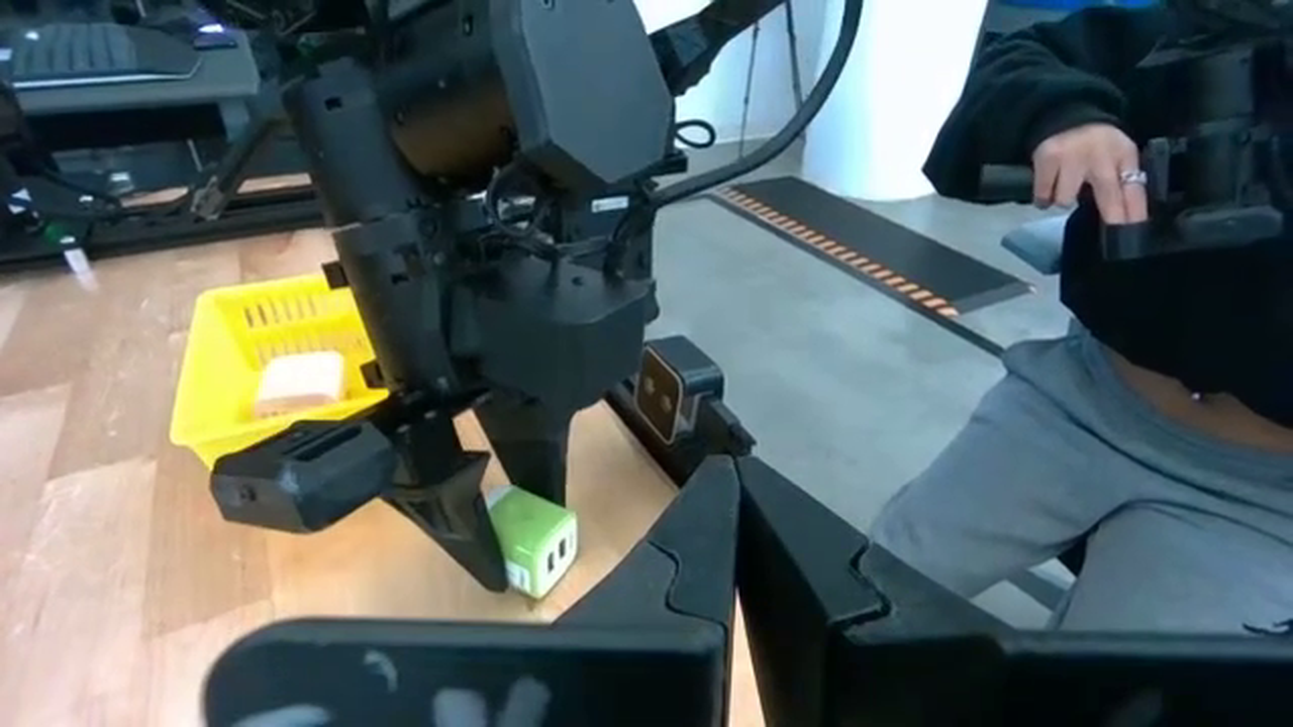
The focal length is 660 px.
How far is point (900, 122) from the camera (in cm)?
324.9
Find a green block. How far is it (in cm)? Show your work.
Pixel: (536, 526)
Opposite edges: (525, 492), (553, 585)
Span in the image = √((553 − 525)² + (585 − 492)²) = 97 px
True span ≈ 4.2 cm
Depth = focal length × true span ÷ span in the image = 660 × 4.2 ÷ 97 = 28.6 cm
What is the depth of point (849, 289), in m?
2.494
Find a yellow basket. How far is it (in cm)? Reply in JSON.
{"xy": [271, 320], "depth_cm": 40.0}
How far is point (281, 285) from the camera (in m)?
0.396
